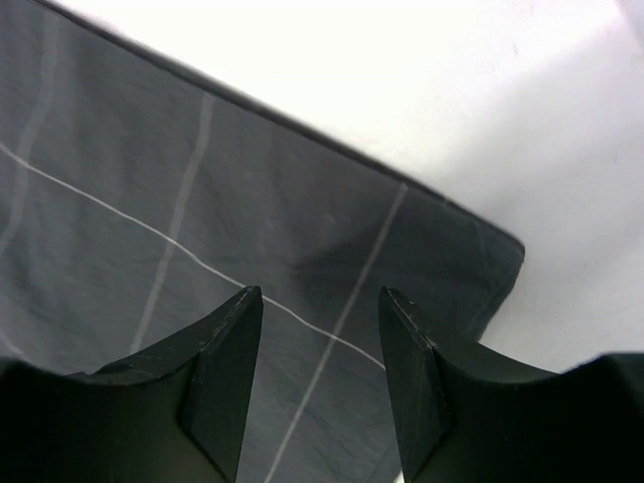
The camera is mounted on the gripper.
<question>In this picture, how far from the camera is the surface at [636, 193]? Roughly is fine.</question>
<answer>Approx. 14 cm</answer>
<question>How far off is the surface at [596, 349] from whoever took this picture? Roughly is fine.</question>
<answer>Approx. 15 cm</answer>
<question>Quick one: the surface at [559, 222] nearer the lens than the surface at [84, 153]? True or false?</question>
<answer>True</answer>
